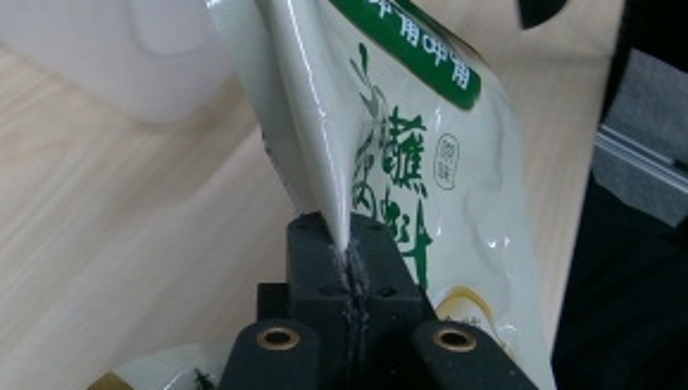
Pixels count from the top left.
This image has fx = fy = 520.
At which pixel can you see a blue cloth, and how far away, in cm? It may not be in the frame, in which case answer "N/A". N/A
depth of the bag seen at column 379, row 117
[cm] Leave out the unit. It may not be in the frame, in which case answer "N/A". 13.1
